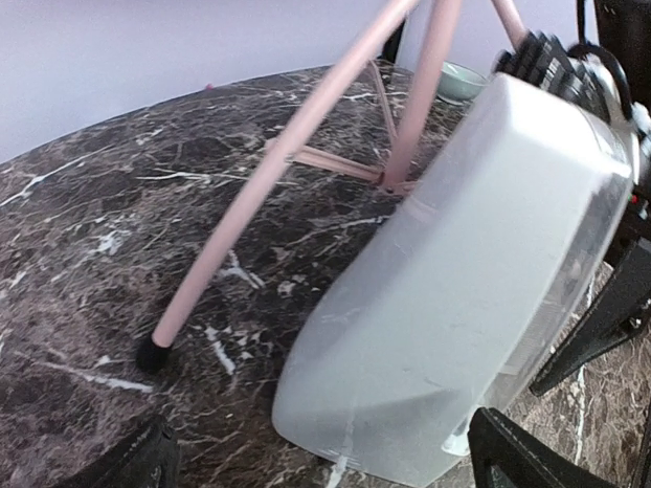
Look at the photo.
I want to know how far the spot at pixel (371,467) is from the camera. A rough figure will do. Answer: 172 millimetres.
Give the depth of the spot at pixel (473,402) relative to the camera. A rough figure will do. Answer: 119 millimetres.
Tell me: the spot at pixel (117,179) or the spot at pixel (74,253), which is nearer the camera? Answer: The spot at pixel (74,253).
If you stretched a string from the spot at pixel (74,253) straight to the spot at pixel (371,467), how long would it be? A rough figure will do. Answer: 279 millimetres.
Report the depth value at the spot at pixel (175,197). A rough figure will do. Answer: 323 millimetres.
